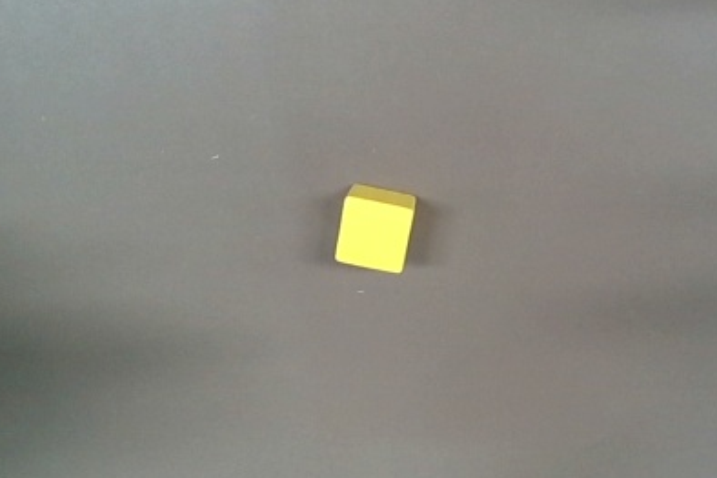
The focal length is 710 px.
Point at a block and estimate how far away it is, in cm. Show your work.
Pixel: (375, 228)
Edges: (368, 267), (382, 192)
Span in pixels = sqrt((382 - 368)**2 + (267 - 192)**2) = 76 px
True span ~ 5.5 cm
Distance = focal length * true span / span in pixels = 710 * 5.5 / 76 = 51.4 cm
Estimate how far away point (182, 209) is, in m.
0.546
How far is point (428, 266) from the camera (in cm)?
56.0
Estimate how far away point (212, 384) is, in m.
0.590
